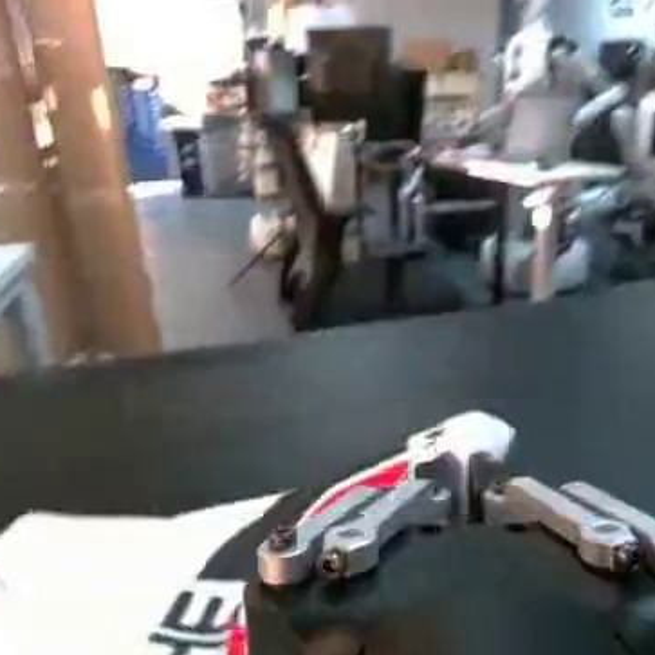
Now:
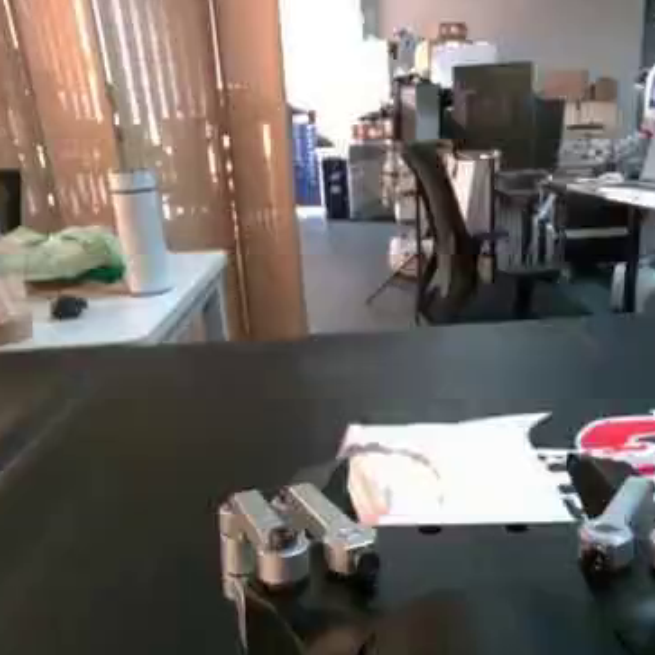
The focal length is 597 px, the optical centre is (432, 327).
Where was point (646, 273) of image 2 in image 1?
[514, 245]
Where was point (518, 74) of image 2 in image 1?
[376, 41]
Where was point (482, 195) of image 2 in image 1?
[346, 170]
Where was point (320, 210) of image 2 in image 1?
[173, 186]
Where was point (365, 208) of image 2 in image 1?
[223, 183]
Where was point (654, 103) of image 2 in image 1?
[513, 76]
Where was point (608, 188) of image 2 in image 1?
[474, 161]
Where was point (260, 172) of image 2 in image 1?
[85, 145]
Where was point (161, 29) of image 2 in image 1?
out of view
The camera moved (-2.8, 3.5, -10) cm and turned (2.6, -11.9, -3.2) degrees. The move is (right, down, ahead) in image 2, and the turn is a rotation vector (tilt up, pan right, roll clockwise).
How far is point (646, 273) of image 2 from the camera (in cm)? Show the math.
In image 1: (514, 245)
Lens distortion: small
With the camera's turn undone = (514, 245) rotated by (-2.6, 11.9, 3.2) degrees = (649, 277)
Shift in y = 277 − 273 = 4 px, too small to triangulate
Depth by eye ≈ 297.0 cm
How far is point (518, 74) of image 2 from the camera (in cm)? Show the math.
In image 1: (376, 41)
Lens distortion: small
With the camera's turn undone = (376, 41) rotated by (-2.6, 11.9, 3.2) degrees = (515, 73)
Shift in x = 515 − 518 = -3 px, too small to triangulate
Depth by eye ≈ 235.2 cm
